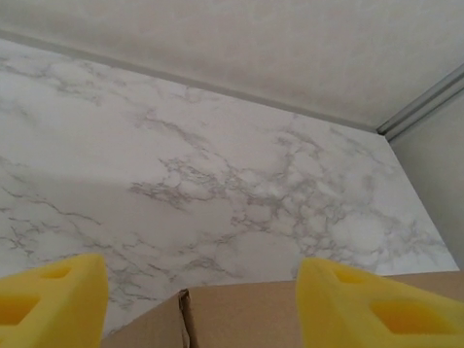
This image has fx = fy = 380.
how far do the fingers have to go forward to get to the box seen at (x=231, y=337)
Report lengths in centimeters. Roughly is fine.
=> ~3 cm
In the eye-in-hand camera, how far vertically is the box from the gripper's approach line? Report lengths in centimeters. Roughly is fine.
=> down: 7 cm
How far do I need to slide sideways to line up with the box? Report lengths in centimeters. Roughly is fine.
=> right: 1 cm
